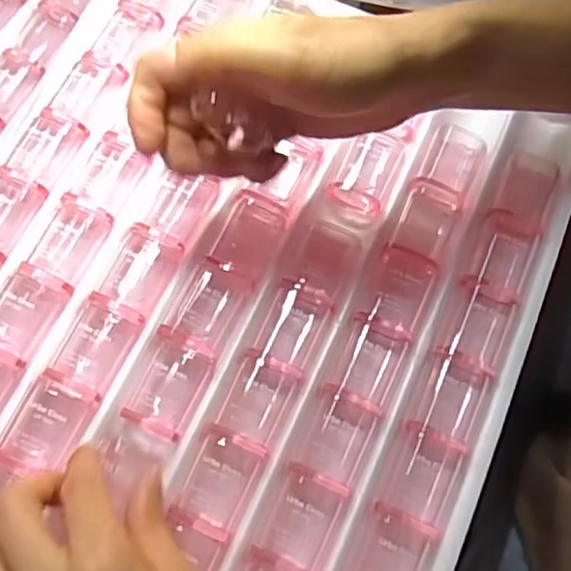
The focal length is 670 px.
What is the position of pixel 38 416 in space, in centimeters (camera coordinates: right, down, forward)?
(-11.3, 6.0, 31.2)

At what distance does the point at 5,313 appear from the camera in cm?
33.2

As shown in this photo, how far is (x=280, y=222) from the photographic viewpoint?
0.36m

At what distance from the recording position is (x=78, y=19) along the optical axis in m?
0.45

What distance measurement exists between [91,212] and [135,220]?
2.3cm

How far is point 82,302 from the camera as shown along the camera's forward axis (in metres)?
0.34

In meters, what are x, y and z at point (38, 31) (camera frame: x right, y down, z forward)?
(-0.162, -0.167, 0.442)

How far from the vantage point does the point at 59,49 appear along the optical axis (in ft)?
1.44

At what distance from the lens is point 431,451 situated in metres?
0.31

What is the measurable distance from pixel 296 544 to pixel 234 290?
12.7 centimetres

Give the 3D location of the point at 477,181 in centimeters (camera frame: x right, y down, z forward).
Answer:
(10.7, -5.8, 37.0)

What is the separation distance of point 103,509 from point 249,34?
188 mm

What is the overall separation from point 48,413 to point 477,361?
0.21m

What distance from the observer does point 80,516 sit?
0.26 metres

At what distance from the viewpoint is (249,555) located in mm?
302

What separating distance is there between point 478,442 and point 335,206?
0.14 meters

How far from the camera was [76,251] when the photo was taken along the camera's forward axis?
35.3cm
